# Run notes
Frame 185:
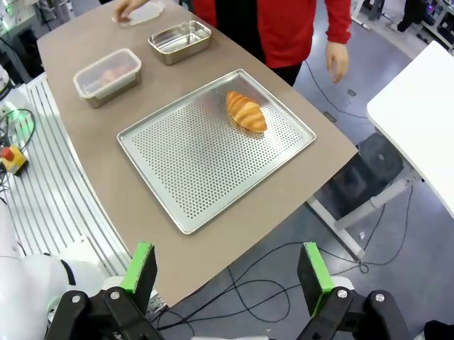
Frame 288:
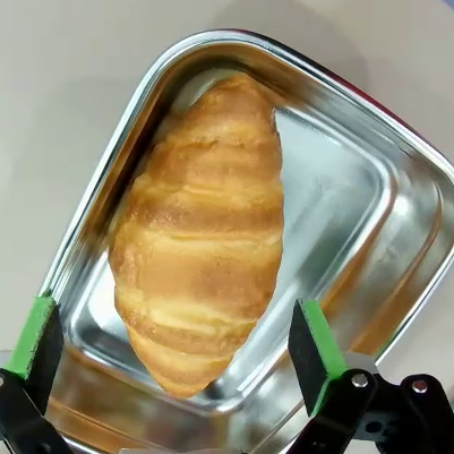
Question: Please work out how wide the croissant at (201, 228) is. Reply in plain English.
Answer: 0.067 m or so.

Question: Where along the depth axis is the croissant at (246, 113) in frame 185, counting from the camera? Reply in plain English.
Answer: 0.604 m.

